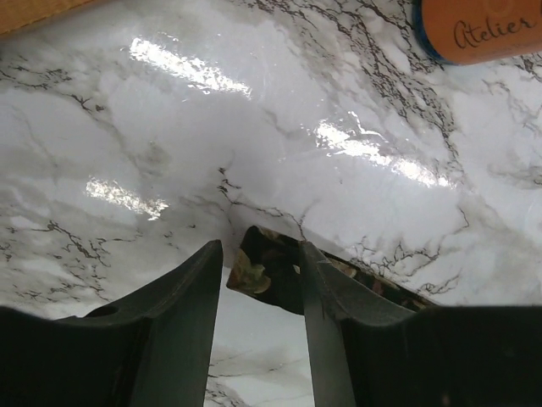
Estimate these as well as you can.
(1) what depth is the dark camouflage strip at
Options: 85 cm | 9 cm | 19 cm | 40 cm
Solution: 19 cm
